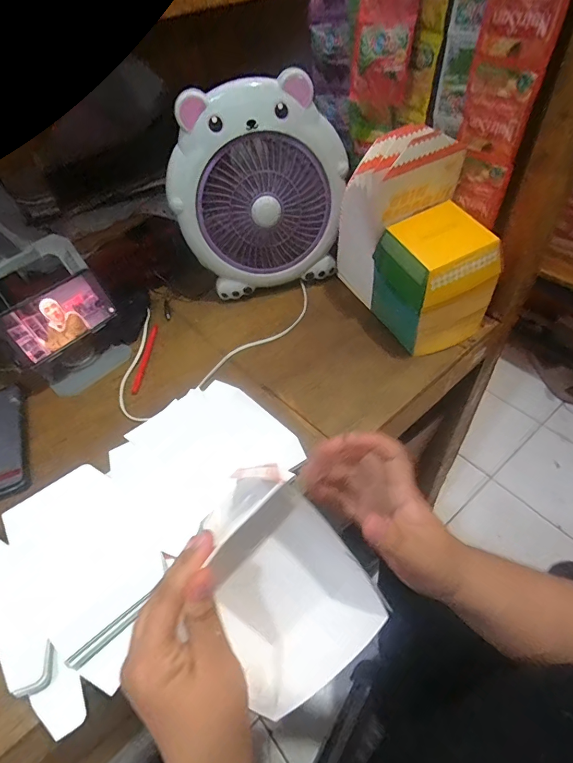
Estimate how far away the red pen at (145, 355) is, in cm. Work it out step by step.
Opposite edges: (156, 324), (133, 395)
True size across the line of sight ≈ 10.7 cm
Size in the image = √((156 − 133)² + (395 − 324)²) = 75 px
Focal length ≈ 410 px
Depth = focal length × true size ÷ size in the image = 410 × 10.7 ÷ 75 = 58.5 cm
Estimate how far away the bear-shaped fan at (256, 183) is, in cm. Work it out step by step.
Opposite edges: (243, 77), (243, 297)
True size across the line of sight ≈ 32.5 cm
Size in the image = 297 − 77 = 220 px
Depth = focal length × true size ÷ size in the image = 410 × 32.5 ÷ 220 = 60.6 cm
